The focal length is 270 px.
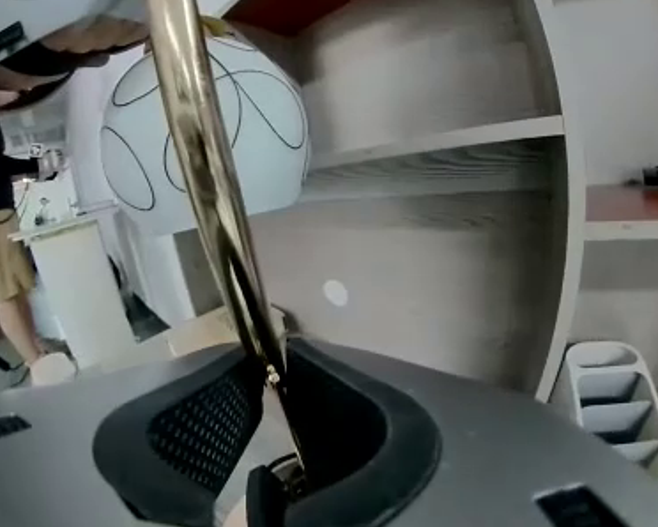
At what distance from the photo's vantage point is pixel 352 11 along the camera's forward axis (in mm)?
255

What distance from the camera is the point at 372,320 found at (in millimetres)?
447

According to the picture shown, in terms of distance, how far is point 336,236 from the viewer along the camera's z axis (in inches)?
16.55

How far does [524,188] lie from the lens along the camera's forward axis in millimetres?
246

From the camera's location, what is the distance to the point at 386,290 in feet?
1.34

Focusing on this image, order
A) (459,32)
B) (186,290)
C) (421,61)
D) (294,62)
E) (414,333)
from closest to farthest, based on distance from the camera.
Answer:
(459,32) < (421,61) < (294,62) < (414,333) < (186,290)

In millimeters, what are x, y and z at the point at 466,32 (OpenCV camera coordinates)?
(160, -236, 211)

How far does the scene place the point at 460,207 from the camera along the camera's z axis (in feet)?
0.98

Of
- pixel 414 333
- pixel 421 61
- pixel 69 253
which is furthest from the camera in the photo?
pixel 69 253

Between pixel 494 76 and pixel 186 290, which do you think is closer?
pixel 494 76

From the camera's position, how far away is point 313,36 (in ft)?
0.97

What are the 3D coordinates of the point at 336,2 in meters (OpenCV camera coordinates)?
(0.023, -0.329, 0.245)

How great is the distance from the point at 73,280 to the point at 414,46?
130.0 cm

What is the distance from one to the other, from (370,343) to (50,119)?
3.77m

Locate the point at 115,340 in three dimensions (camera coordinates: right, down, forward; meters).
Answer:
(-0.943, 0.399, 1.004)

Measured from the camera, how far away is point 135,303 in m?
1.73

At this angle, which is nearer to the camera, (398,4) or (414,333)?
(398,4)

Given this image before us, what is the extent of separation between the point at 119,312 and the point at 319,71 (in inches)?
49.69

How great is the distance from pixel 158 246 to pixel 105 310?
0.38m

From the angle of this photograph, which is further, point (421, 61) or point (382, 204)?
point (382, 204)

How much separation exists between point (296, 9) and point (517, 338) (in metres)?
0.51

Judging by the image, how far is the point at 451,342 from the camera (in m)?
0.38

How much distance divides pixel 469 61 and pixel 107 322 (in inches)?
56.38
